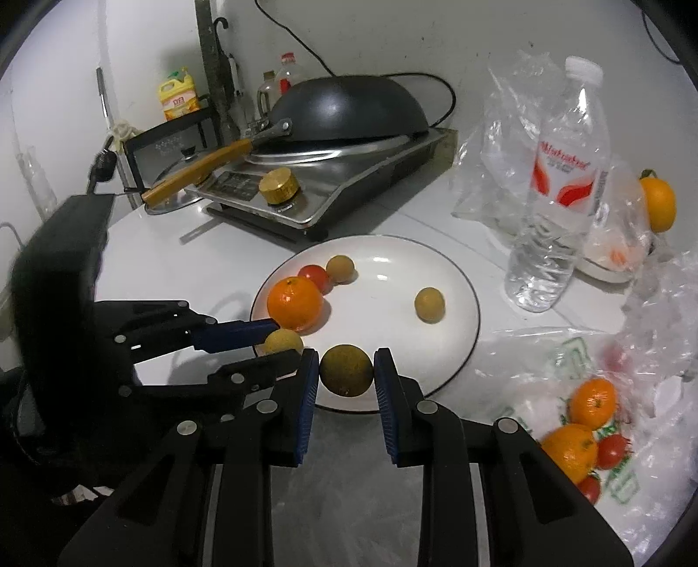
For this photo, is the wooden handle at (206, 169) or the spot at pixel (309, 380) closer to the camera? the spot at pixel (309, 380)
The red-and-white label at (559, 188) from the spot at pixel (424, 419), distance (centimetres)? 18.5 cm
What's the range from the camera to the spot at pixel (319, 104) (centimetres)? 33.3 cm
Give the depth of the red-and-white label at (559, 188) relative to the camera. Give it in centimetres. 13.9 cm
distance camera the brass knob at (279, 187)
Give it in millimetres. 242 mm
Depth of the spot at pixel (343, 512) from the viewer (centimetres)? 11.6 cm
